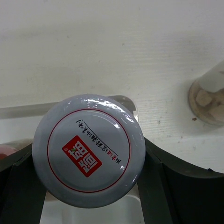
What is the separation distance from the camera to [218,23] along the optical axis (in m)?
0.25

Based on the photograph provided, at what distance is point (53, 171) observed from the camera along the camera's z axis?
94 millimetres

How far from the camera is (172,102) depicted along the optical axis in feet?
0.76

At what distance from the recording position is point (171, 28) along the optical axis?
250 millimetres

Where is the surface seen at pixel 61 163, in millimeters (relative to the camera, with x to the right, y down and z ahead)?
(-26, 27, 95)

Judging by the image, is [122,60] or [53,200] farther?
[122,60]

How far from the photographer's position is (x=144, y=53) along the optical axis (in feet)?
0.80

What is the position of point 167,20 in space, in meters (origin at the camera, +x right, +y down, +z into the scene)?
(0.074, -0.123, 0.252)

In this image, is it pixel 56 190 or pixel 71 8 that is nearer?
pixel 56 190

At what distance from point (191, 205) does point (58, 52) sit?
0.776ft

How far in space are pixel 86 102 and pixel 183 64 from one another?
7.25 inches

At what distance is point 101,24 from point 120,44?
0.04m

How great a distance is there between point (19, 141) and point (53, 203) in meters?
0.09

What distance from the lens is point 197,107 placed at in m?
0.22

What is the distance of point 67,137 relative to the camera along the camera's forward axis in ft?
0.32

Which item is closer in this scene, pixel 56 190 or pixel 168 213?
pixel 168 213

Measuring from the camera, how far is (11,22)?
25.3cm

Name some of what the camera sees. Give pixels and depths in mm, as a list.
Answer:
- white-capped jar [88,156]: 96 mm
